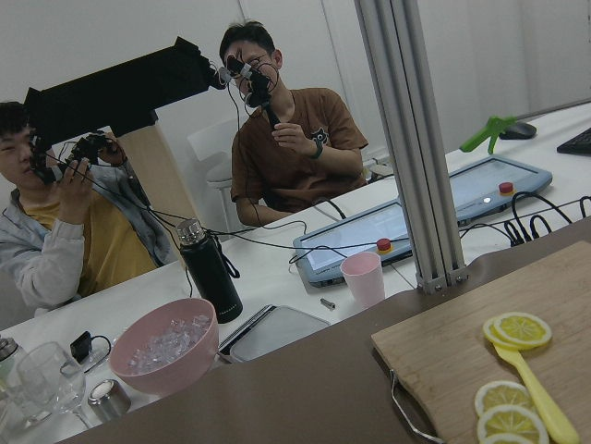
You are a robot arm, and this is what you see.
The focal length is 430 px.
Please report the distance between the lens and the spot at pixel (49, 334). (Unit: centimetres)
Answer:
approximately 111.4 centimetres
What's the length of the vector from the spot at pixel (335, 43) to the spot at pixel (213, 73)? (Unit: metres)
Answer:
approximately 1.467 metres
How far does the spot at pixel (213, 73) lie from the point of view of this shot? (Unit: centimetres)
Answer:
approximately 106.5 centimetres
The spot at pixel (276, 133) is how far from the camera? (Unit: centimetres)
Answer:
approximately 128.0 centimetres
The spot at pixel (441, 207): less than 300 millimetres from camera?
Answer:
no
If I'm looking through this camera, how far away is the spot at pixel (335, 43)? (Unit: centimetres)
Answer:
approximately 233.1 centimetres
